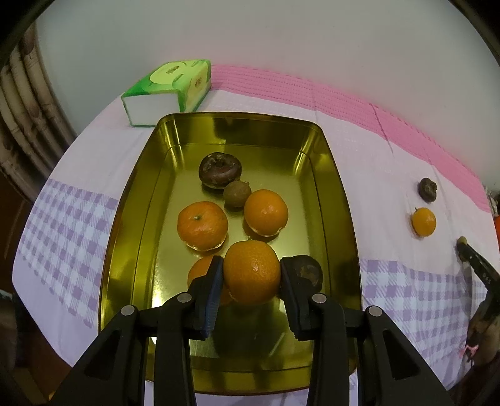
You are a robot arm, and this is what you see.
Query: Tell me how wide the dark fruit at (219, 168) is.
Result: ~4.2 centimetres
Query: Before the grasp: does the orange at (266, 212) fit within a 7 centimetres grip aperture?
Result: yes
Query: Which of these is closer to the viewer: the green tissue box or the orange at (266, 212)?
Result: the orange
